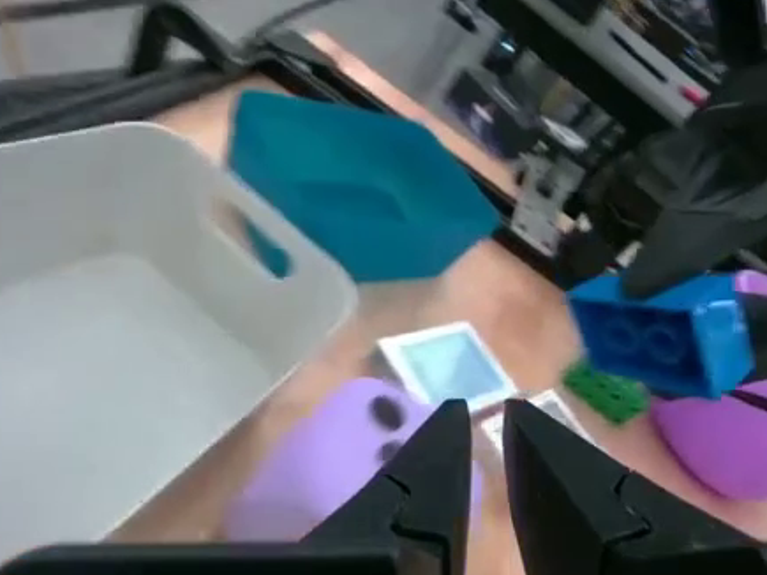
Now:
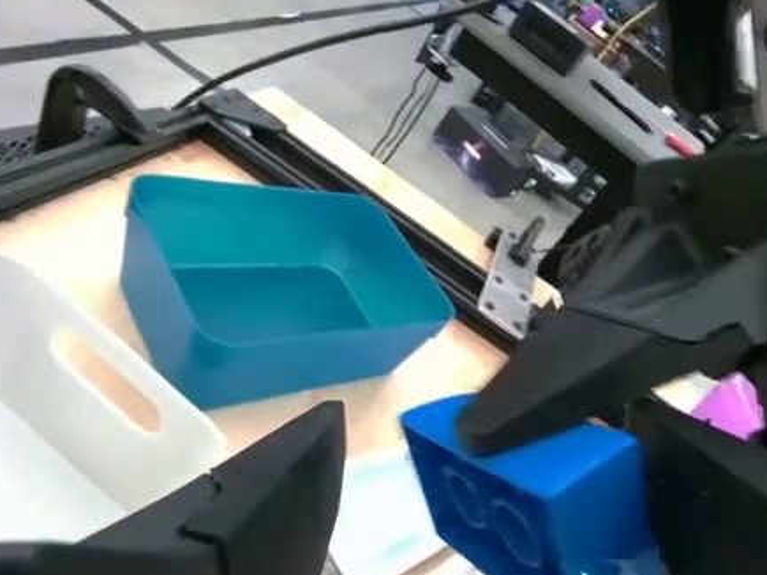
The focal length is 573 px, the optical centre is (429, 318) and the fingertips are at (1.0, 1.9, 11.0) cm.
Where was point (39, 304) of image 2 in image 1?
[197, 173]
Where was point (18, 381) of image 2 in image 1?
[166, 247]
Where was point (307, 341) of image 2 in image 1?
[384, 230]
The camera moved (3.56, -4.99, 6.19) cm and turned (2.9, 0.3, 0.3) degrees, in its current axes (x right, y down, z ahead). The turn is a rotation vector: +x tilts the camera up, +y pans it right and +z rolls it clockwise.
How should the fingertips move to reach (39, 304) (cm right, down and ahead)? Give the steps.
Same point in image 1: (197, 173)
Lens distortion: small
Corrected for the turn = (197, 173) rotated by (-2.9, -0.3, -0.3) degrees = (195, 204)
Shift in x = 195 - 39 = 156 px
Pixels from centre = 195 - 429 = -234 px
Depth = (focal length * move right - pixels from centre * move ahead) / shift = (573 * 3.56 - (-234) * 6.19) / 156 = (2039.88 - (-1448.46)) / 156 = 3488.34 / 156 = 22.4 cm
Right of the camera: about -15.4 cm
Down from the camera: about -0.6 cm
From the fingertips = (right, down, depth) - fingertips = (-15.4, -0.6, 22.4) - (1.0, 1.9, 11.0) = (-16.4, -2.5, 11.4) cm
If I closed now, would that point be between the fingertips? no
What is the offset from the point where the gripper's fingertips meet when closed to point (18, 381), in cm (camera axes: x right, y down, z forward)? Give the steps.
Same point in image 1: (166, 247)
Lens distortion: small
Corrected for the turn = (166, 247) rotated by (-2.9, -0.3, -0.3) degrees = (163, 278)
Shift in x = 163 - 18 = 145 px
Pixels from centre = 163 - 429 = -266 px
Depth = (focal length * move right - pixels from centre * move ahead) / shift = (573 * 3.56 - (-266) * 6.19) / 145 = (2039.88 - (-1646.54)) / 145 = 3686.42 / 145 = 25.4 cm
Right of the camera: about -18.5 cm
Down from the camera: about 2.9 cm
From the fingertips = (right, down, depth) - fingertips = (-18.5, 2.9, 25.4) - (1.0, 1.9, 11.0) = (-19.5, 1.0, 14.4) cm
If I closed now, would that point be between the fingertips? no
